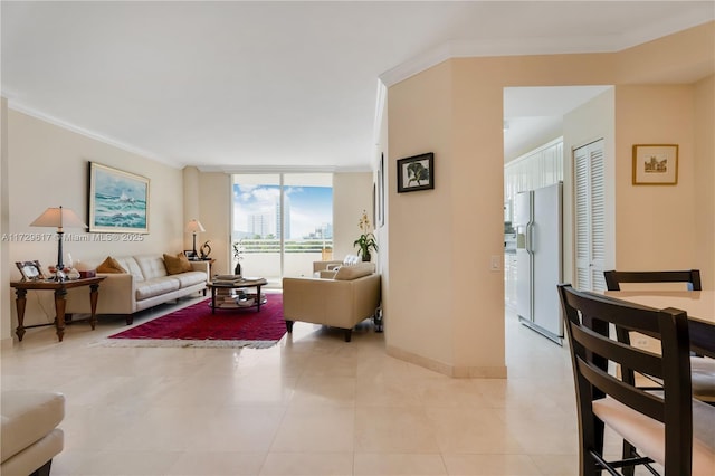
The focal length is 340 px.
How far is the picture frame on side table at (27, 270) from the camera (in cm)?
375.4
